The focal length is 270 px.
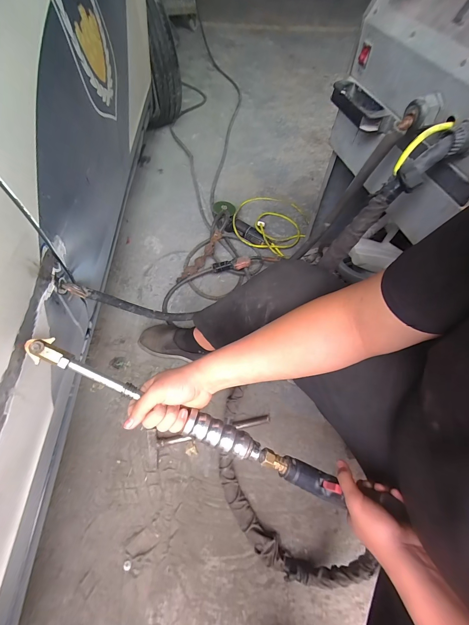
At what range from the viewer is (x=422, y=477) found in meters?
0.313

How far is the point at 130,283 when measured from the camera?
3.432 ft

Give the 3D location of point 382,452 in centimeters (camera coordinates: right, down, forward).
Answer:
(23.4, 22.3, 42.3)

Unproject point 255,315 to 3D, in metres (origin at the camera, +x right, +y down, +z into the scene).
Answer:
(0.040, 0.005, 0.500)

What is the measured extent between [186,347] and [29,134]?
0.587 meters

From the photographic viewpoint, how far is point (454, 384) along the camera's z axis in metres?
0.241

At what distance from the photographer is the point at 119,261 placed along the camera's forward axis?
110.3cm

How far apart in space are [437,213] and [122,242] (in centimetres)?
109.1

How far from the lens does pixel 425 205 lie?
0.459 metres

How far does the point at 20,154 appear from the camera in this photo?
39.6 cm

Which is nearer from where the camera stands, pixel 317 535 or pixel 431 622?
pixel 431 622

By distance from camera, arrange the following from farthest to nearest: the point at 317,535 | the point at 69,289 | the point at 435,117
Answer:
1. the point at 317,535
2. the point at 69,289
3. the point at 435,117

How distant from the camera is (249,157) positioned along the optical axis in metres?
1.496

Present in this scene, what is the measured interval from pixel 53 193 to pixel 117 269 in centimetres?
65.0

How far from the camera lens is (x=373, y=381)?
40.4cm

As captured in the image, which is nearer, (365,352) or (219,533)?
(365,352)

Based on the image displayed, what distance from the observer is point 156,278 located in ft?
3.489

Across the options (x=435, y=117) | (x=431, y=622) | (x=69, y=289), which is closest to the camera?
(x=431, y=622)

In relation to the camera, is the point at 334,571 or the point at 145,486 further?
the point at 145,486

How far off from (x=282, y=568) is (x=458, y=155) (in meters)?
0.872

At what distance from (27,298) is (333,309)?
44.8cm

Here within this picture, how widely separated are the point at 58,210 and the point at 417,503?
69.5 centimetres

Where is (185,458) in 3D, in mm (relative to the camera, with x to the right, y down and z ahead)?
(-136, 406, 741)
